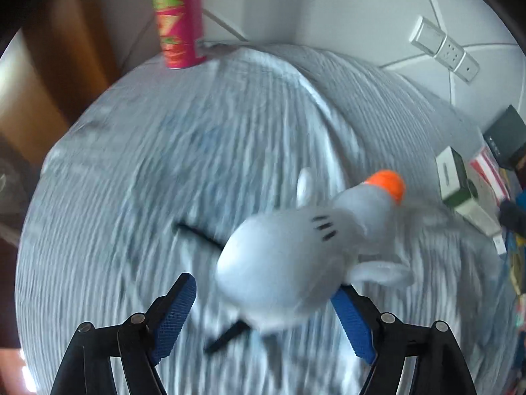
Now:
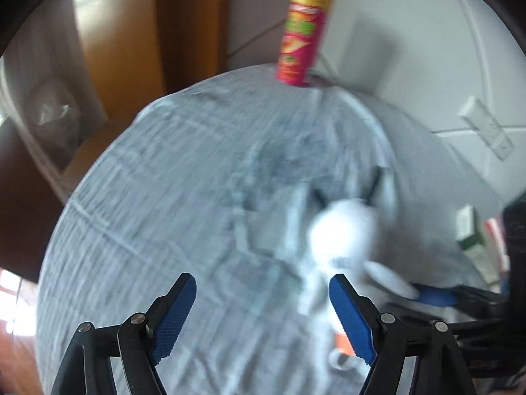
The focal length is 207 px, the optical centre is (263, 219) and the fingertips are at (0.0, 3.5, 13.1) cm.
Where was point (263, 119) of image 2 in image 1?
[142, 129]
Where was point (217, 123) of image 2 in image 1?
[97, 158]
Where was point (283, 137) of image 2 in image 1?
[166, 143]
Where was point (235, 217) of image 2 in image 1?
[123, 276]
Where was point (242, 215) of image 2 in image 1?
[129, 272]
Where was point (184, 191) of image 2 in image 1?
[79, 259]
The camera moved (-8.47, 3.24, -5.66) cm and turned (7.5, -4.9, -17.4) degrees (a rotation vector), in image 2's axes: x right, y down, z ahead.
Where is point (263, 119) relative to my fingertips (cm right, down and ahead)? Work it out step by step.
Match in image 1: (142, 129)
Lens distortion: too large to triangulate
Depth by eye ≈ 26.4 cm
Right of the camera ≈ 0.0 cm
Down from the camera ≈ -13.9 cm
From the fingertips = (right, down, depth) - fingertips = (0.0, -13.9, 26.4) - (0.0, 3.5, 13.1) = (0.0, -17.4, 13.3) cm
Between the fingers? no
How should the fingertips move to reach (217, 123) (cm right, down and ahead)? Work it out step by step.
Match in image 1: (97, 158)
Lens distortion: too large to triangulate
Depth by eye ≈ 25.0 cm
Right of the camera ≈ -6.1 cm
Down from the camera ≈ -12.8 cm
From the fingertips = (right, down, depth) - fingertips = (-6.1, -12.8, 25.0) - (0.0, 3.5, 13.1) = (-6.1, -16.3, 11.9) cm
Between the fingers? no
